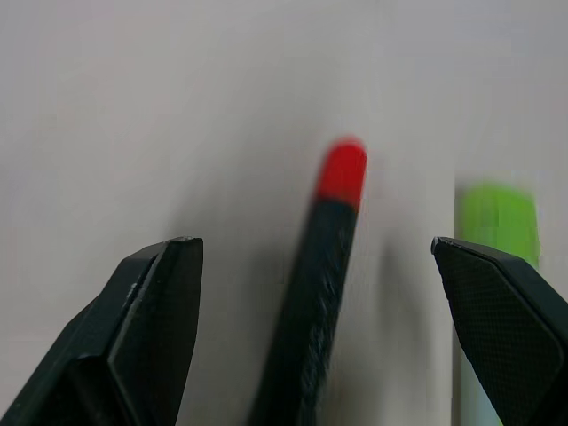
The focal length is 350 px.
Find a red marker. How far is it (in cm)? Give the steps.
Location: (319, 293)
Edge pixels: (289, 280), (342, 295)
Size in pixels = √((342 - 289)² + (295 - 280)²) = 55 px
Actual size ≈ 1.6 cm
Distance from the camera = focal length · actual size / size in pixels = 350 · 1.6 / 55 = 10.2 cm
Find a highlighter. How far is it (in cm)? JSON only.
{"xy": [497, 232], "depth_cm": 12.4}
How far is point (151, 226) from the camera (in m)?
0.12
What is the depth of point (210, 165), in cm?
13.6
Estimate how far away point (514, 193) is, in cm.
13.6
